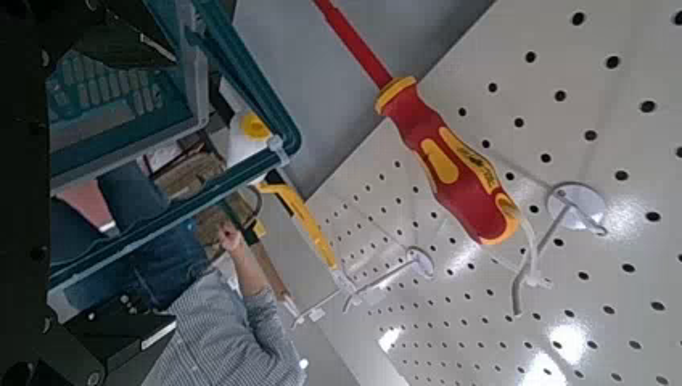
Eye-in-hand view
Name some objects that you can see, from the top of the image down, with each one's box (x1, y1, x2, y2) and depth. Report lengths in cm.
- white perforated pegboard: [309, 0, 682, 386], 20.6 cm
- red and yellow screwdriver: [314, 0, 520, 244], 17.2 cm
- teal plastic crate: [50, 0, 301, 293], 31.5 cm
- yellow handled tool: [257, 182, 338, 270], 33.5 cm
- metal pegboard hook: [512, 183, 608, 315], 22.2 cm
- metal pegboard hook: [343, 246, 434, 314], 36.6 cm

